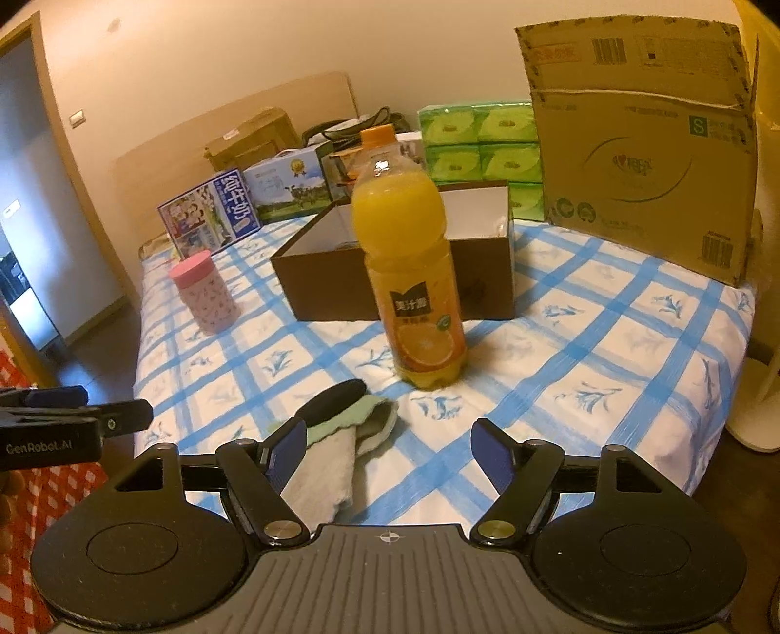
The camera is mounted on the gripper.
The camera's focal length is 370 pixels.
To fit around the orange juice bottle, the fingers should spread 3 inches.
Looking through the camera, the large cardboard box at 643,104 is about 14 inches away.
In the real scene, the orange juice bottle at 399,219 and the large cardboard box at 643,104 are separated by 17 inches, point to point.
